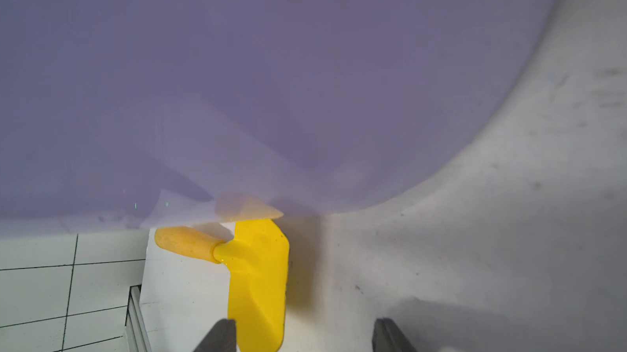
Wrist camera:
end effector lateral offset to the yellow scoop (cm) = 3.3 to the left
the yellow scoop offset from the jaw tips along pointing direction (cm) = 6.7
